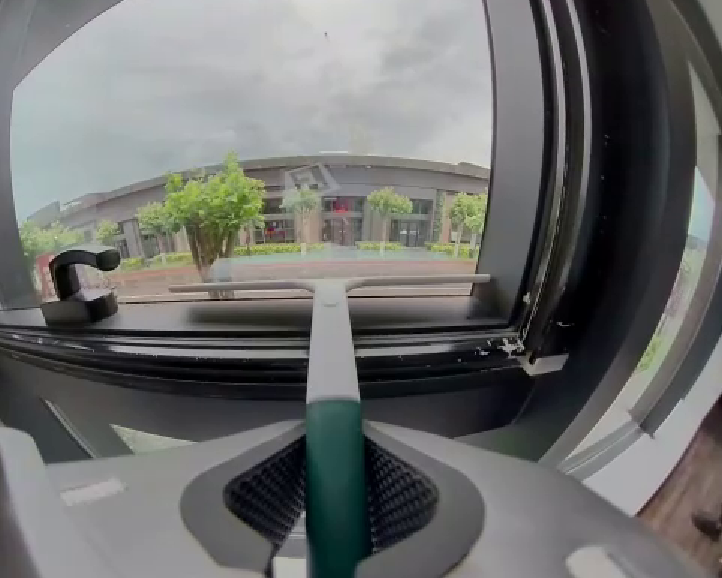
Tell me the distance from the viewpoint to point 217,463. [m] 0.051 m
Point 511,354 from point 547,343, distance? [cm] 2.7 cm
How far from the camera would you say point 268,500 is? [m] 0.057 m
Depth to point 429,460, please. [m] 0.060 m
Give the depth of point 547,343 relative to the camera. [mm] 132 mm
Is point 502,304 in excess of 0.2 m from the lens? no
